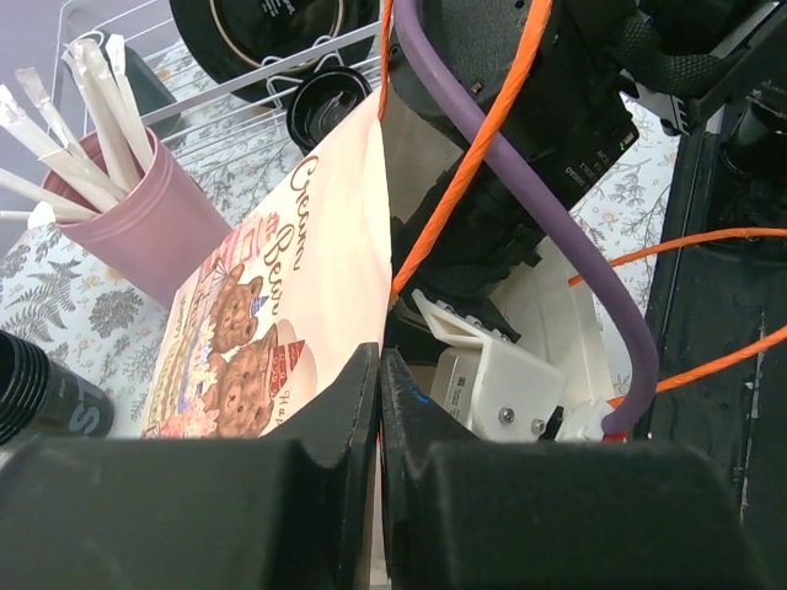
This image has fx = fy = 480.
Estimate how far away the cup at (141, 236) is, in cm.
39.9
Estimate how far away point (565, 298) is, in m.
0.258
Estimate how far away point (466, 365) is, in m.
0.175
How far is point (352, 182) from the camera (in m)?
0.193
